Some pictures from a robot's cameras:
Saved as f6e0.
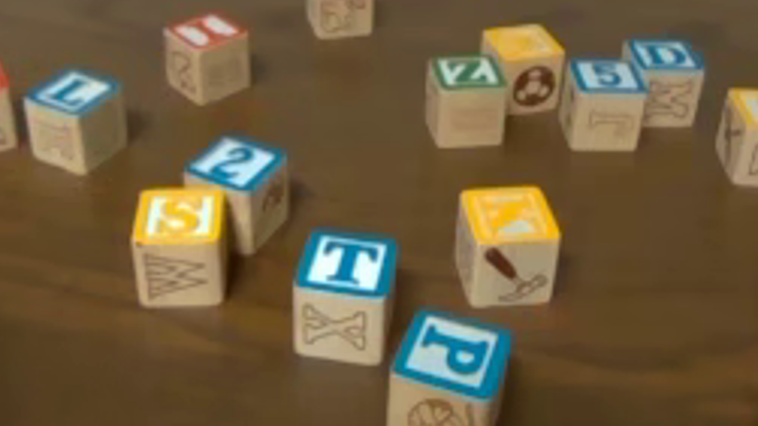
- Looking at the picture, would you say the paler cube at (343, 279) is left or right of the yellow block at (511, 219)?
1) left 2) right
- 1
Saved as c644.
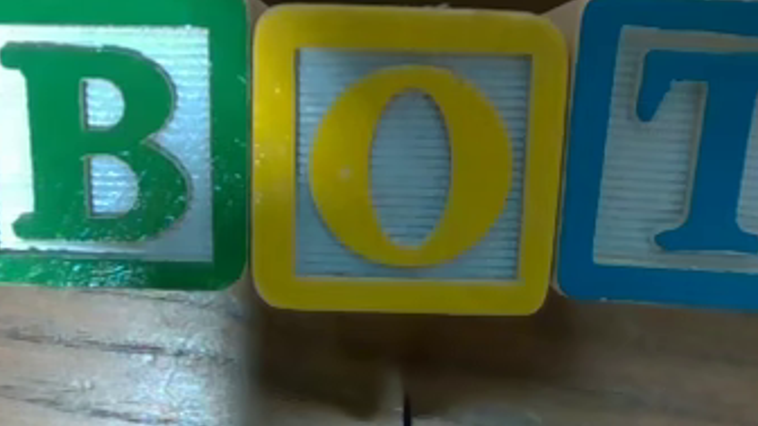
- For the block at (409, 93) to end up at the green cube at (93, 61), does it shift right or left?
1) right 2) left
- 2
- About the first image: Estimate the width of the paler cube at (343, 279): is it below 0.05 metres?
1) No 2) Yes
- 2
